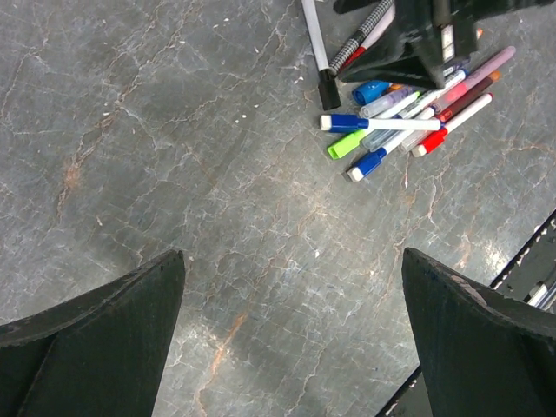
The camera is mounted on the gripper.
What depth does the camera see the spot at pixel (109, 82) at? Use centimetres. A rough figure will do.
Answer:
The spot at pixel (109, 82) sits about 28 centimetres away.
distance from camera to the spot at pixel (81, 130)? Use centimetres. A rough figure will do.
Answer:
Approximately 28 centimetres.
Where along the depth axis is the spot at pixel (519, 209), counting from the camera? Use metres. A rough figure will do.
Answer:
Maybe 0.39 metres.
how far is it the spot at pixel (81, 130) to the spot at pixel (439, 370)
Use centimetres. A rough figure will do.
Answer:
Roughly 27 centimetres in a straight line.
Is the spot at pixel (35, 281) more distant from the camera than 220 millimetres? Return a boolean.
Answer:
True
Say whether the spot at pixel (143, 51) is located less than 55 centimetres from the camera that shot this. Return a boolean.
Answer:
True
